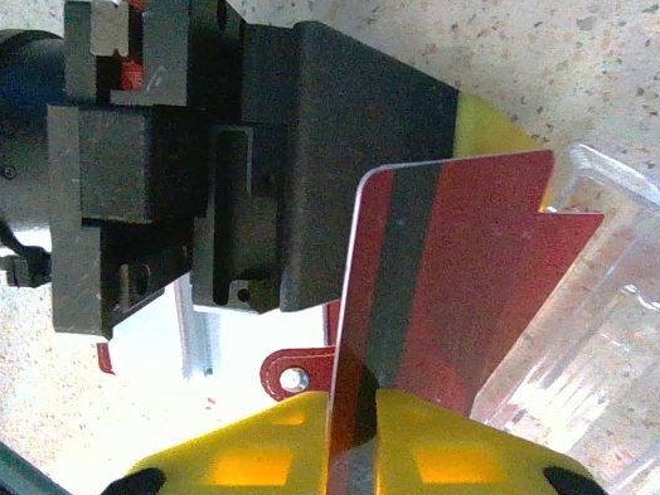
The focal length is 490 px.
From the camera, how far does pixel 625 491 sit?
0.153 m

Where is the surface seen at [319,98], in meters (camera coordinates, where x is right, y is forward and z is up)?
(-0.002, 0.096, 0.029)

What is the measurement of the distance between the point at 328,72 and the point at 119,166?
0.043m

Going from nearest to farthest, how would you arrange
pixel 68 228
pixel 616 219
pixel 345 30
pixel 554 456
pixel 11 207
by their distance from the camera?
pixel 554 456 → pixel 68 228 → pixel 11 207 → pixel 616 219 → pixel 345 30

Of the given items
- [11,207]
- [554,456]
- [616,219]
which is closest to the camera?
[554,456]

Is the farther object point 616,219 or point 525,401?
point 525,401

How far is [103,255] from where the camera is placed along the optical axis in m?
0.087

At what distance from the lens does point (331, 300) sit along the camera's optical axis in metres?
0.105

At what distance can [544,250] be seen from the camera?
12.6cm

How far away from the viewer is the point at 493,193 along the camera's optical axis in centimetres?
9.8

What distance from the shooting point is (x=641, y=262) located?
5.25 inches

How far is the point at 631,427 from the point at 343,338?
11.8cm

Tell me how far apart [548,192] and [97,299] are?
0.393 feet

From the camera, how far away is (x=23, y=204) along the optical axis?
0.368 ft

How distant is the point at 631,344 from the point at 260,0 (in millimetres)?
165

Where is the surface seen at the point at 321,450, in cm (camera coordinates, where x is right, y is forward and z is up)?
(-0.1, 6.9, -2.8)

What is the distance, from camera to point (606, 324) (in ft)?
0.468

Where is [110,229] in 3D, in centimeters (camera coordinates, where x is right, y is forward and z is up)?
(-3.9, 8.9, 0.3)

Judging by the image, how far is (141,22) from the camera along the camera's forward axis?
3.39 inches

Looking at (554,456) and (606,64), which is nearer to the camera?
(554,456)

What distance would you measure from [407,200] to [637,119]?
8.5 centimetres

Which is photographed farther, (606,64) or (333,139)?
(606,64)

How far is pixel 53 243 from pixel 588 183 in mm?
131
